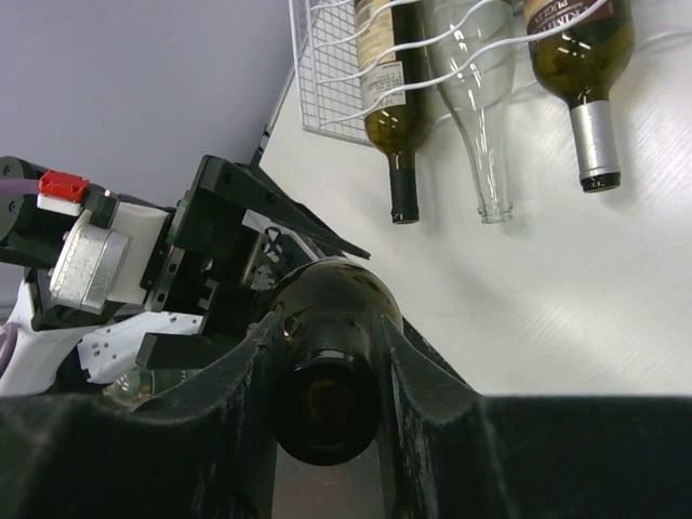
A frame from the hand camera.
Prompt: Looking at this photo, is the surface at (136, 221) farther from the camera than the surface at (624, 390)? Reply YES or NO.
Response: NO

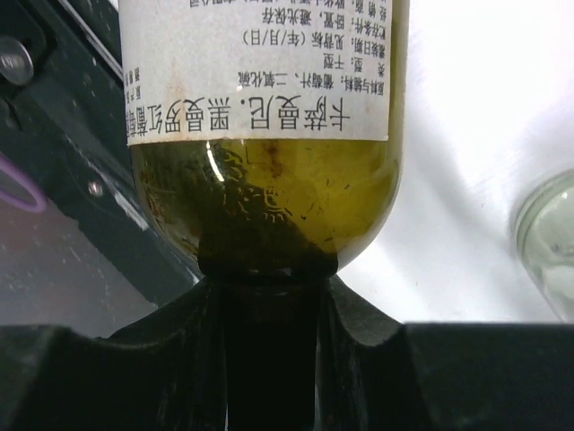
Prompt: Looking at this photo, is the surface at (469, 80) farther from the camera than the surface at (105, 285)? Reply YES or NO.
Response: NO

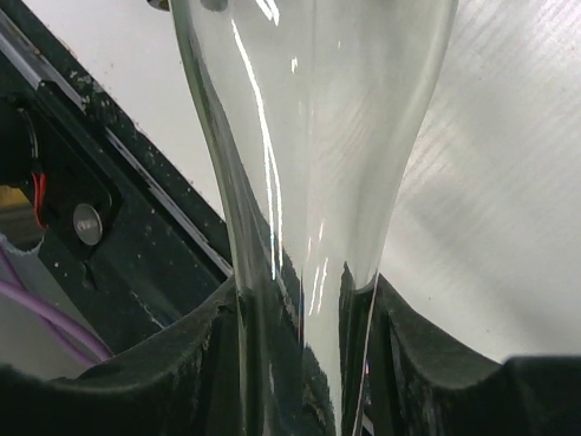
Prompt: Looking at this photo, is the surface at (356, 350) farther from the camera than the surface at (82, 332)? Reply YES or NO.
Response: NO

